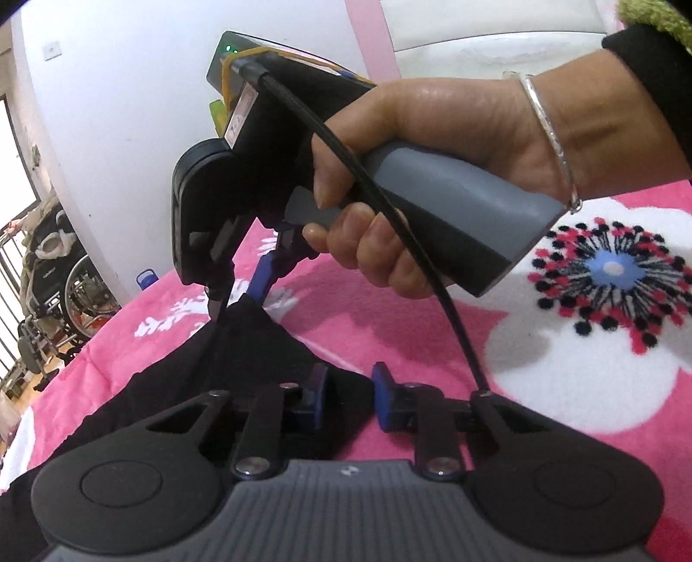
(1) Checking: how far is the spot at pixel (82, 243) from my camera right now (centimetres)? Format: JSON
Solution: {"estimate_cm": 95.7}
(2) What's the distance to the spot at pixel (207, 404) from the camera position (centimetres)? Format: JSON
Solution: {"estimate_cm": 8.5}
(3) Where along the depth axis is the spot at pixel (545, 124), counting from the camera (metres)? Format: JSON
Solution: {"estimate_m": 0.088}
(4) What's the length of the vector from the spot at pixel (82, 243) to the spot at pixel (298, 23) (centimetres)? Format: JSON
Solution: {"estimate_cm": 115.7}
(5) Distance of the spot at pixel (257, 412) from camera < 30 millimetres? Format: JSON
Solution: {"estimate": false}
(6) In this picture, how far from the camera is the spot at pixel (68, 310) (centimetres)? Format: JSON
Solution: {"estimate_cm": 112.9}
